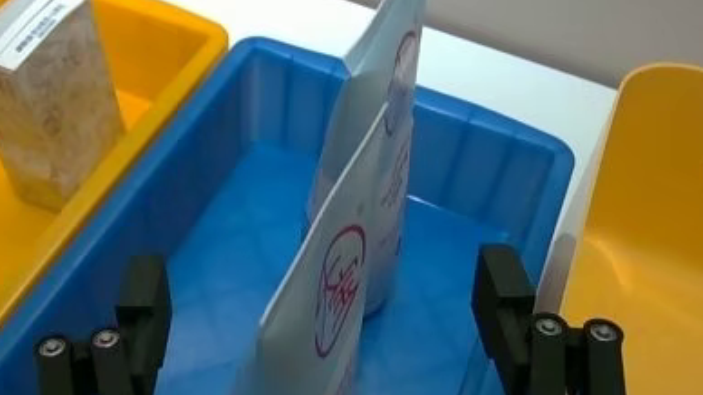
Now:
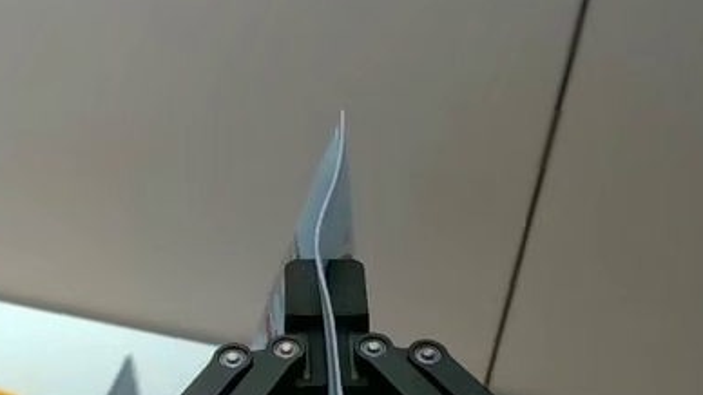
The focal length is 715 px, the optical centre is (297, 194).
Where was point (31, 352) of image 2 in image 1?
[216, 3]
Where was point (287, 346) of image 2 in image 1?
moved
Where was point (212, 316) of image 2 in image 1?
out of view
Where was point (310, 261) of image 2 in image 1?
moved
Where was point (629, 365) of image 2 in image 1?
out of view
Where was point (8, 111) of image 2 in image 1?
out of view
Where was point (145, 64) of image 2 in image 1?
out of view
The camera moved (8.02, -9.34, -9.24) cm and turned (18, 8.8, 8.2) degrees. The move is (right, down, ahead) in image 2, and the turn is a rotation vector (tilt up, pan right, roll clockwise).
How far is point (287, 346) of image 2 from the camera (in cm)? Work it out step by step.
Same point in image 1: it moved, so can't triangulate
Estimated depth ≈ 15.3 cm
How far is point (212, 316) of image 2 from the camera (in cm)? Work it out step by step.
Same point in image 1: out of view, so can't triangulate
Estimated depth ≈ 60.3 cm
